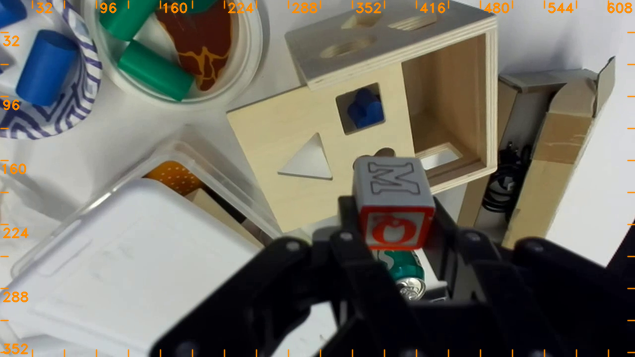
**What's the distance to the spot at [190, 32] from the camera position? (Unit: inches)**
~12.8 in

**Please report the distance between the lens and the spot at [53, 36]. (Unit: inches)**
~12.1 in

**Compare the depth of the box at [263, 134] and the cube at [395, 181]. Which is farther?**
The box

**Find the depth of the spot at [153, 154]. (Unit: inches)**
~14.2 in

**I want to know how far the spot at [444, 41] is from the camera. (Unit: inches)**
~9.9 in

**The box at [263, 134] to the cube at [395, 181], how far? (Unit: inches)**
~5.5 in

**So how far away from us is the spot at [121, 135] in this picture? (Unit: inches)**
~15.1 in

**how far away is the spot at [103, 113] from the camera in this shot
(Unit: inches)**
~14.5 in

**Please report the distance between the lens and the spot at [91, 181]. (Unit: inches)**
~16.0 in

